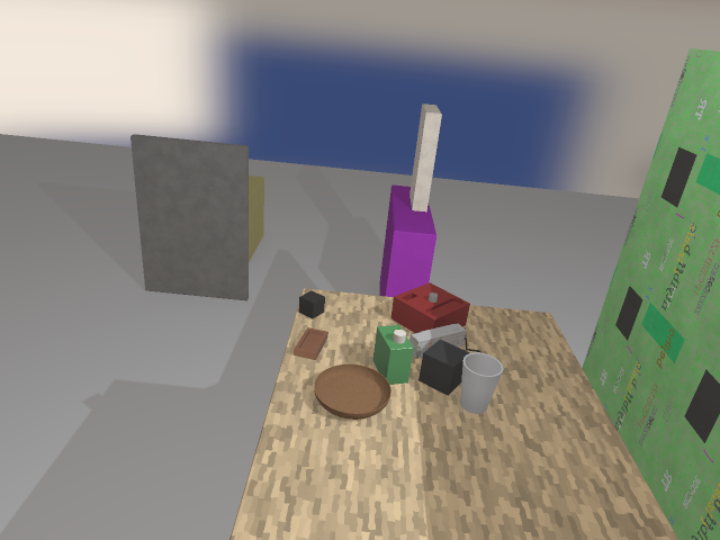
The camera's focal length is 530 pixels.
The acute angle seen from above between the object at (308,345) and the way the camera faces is 11°.
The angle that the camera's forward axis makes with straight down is 64°.
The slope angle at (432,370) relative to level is 90°.
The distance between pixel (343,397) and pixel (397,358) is 11.7 cm.
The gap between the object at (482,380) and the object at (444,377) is 1.5 cm.
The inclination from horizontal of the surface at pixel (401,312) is 90°.
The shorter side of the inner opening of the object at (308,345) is 3.1 cm.
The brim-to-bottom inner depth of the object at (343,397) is 1.7 cm.
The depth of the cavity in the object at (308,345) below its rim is 0.8 cm.
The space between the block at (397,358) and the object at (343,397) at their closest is 0.7 cm.
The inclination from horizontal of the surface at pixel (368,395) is 0°.
